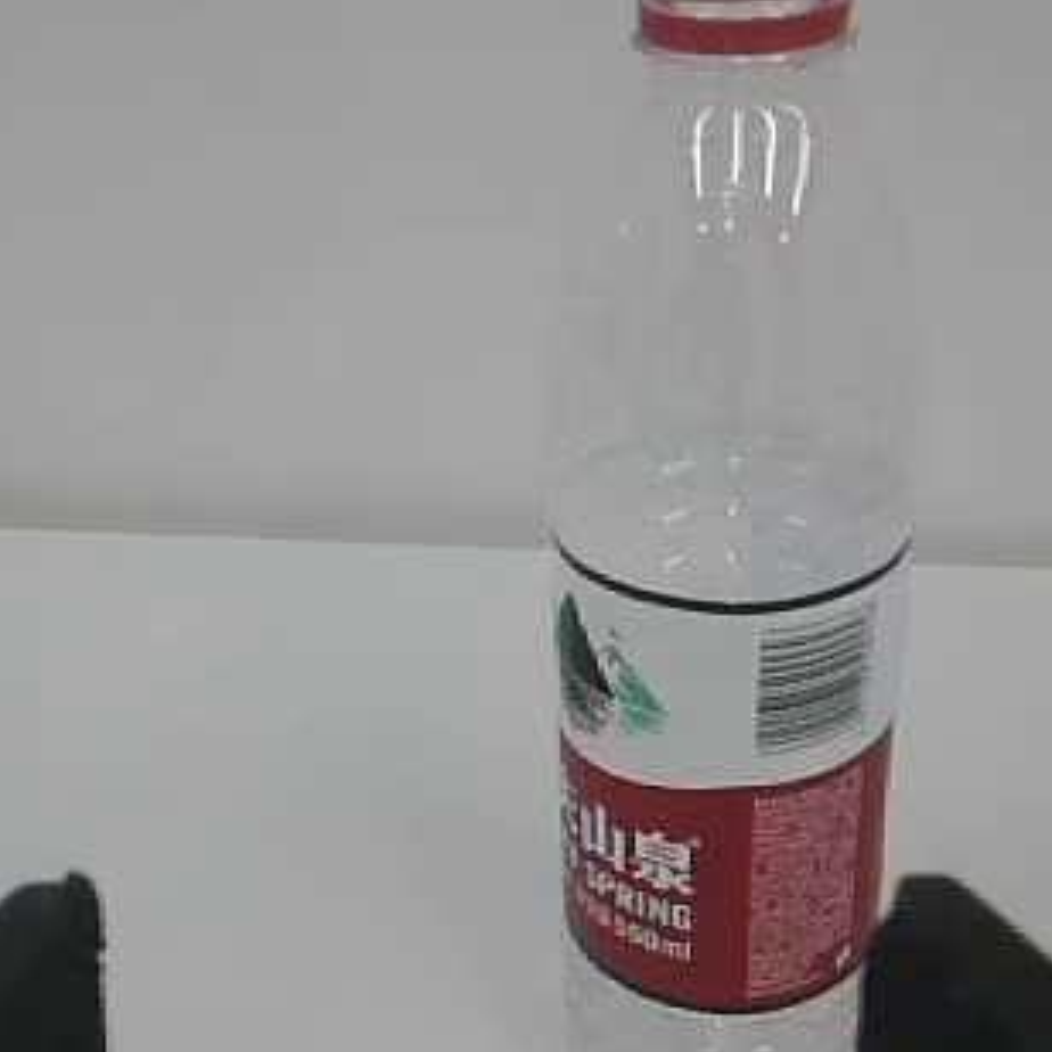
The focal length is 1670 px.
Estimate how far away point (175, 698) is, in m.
0.476
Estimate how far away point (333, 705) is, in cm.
46.8
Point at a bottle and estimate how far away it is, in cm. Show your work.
Position in the image: (732, 353)
Edges: (551, 515), (910, 515)
Span in the image = 910 - 551 = 359 px
Actual span ≈ 5.9 cm
Distance = focal length * actual span / span in the image = 1670 * 5.9 / 359 = 27.4 cm
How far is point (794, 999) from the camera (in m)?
0.313
